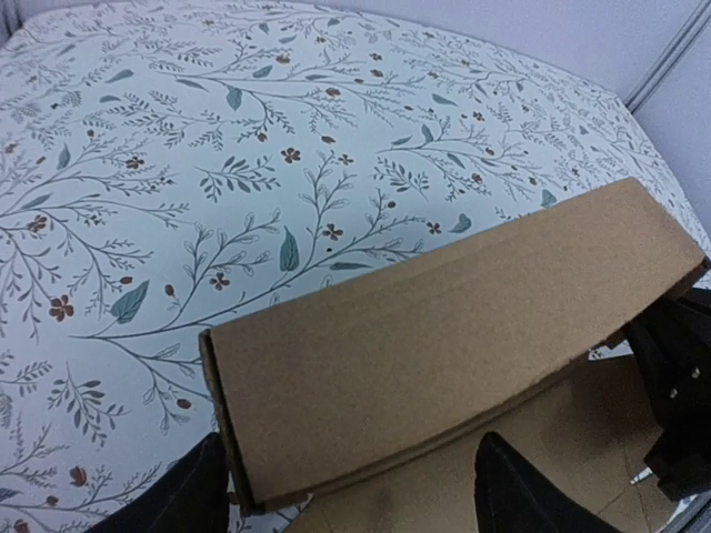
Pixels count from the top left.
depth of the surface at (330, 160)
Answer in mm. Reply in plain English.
In camera coordinates, the surface at (330, 160) has a depth of 305 mm.
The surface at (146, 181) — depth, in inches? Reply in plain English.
Relative to the camera, the surface at (146, 181) sits at a depth of 9.9 in.
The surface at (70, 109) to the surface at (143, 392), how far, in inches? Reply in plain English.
Measured point to point, the surface at (70, 109) and the surface at (143, 392) are 10.8 in apart.
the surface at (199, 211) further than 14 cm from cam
Yes.
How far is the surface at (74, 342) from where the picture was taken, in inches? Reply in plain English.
The depth of the surface at (74, 342) is 7.3 in.
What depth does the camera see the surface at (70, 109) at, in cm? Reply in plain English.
Relative to the camera, the surface at (70, 109) sits at a depth of 26.9 cm.
